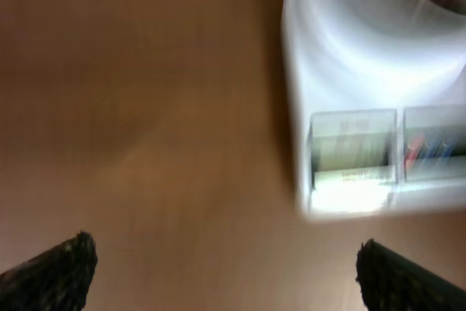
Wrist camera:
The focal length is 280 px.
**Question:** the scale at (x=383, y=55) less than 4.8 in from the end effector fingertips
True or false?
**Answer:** False

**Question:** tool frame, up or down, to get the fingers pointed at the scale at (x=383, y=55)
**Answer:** Up

